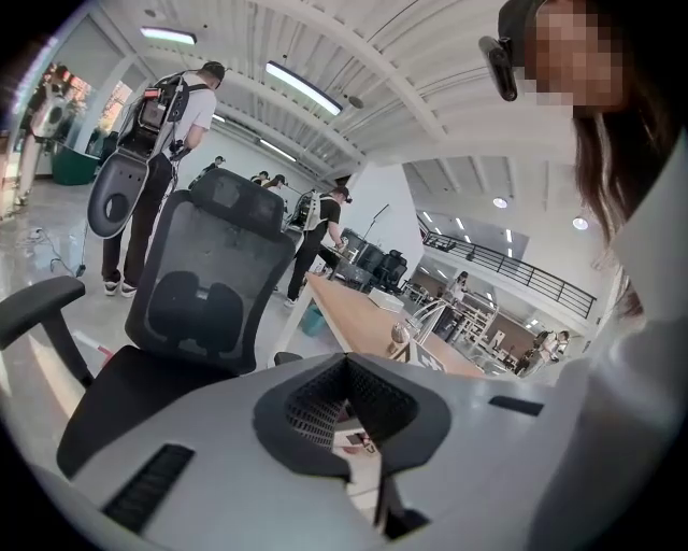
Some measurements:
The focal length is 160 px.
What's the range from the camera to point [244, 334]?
~0.554m
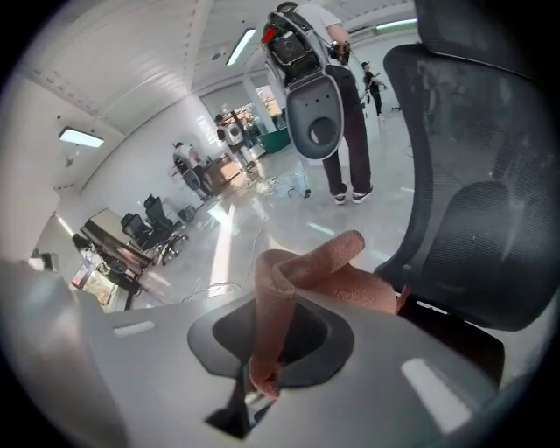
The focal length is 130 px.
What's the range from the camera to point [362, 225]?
~0.950m
